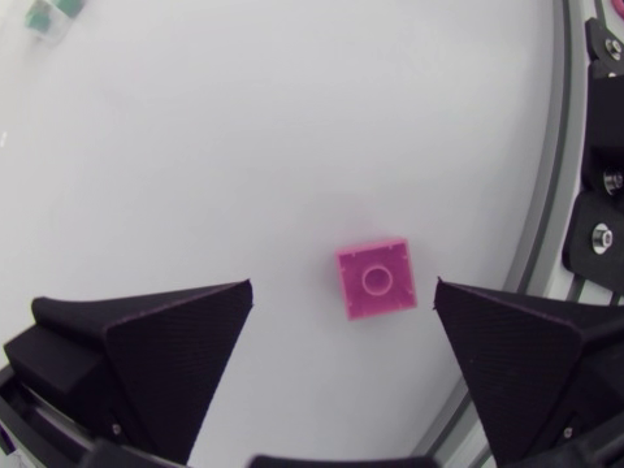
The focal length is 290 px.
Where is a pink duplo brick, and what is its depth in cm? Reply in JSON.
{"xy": [373, 264], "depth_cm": 13.2}
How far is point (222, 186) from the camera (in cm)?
14.8
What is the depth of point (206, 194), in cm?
14.8
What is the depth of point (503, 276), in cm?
14.6
